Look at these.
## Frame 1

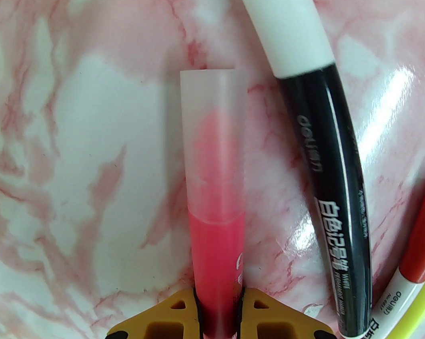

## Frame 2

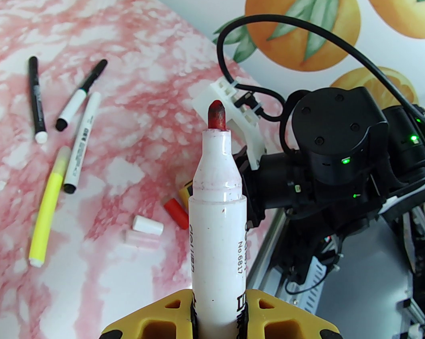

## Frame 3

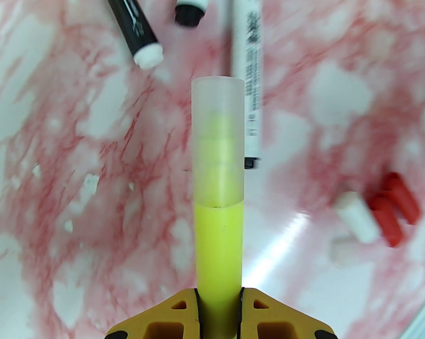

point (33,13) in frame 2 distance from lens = 33 centimetres.
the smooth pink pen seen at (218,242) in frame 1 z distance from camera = 7 centimetres.
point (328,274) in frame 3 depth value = 15 centimetres.
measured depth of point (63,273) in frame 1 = 9 centimetres.
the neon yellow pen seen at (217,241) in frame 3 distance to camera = 7 centimetres.
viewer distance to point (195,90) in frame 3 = 7 centimetres.
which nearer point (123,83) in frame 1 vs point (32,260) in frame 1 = Point (123,83) in frame 1.
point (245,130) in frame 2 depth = 26 centimetres.
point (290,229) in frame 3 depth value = 14 centimetres.
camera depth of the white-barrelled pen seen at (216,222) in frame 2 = 7 centimetres.
